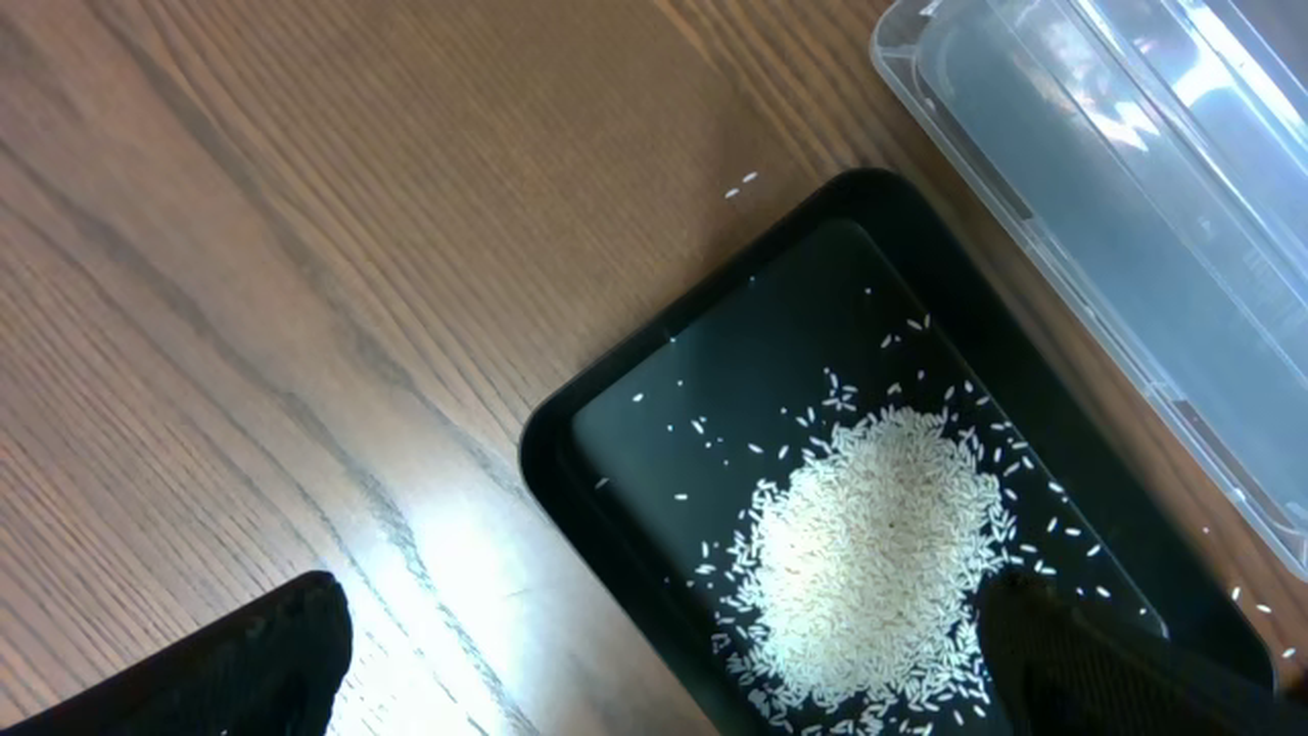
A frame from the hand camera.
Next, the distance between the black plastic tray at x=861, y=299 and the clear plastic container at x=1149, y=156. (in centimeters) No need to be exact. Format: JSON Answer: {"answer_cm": 14}
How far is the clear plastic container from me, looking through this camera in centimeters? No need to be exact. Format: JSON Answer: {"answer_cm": 29}
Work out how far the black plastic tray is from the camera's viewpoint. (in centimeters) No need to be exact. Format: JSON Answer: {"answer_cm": 29}
